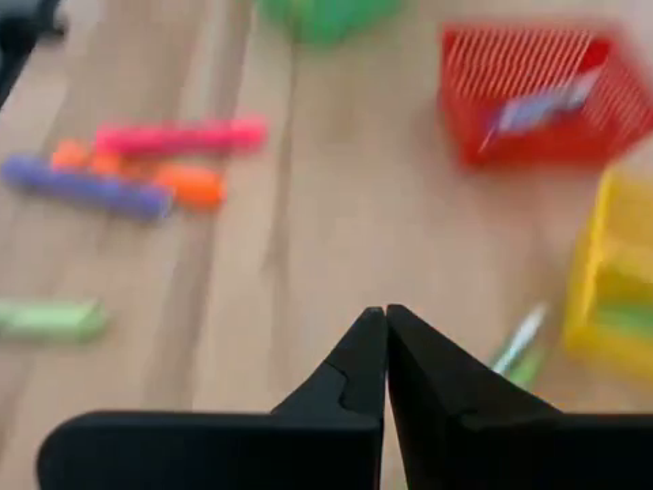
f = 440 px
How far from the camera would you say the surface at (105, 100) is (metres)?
0.360
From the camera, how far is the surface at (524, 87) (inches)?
14.8
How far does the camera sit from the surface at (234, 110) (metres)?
0.358
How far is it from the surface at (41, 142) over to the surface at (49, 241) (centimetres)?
9.3
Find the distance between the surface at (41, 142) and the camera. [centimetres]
33.4
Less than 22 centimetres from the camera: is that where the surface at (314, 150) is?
No
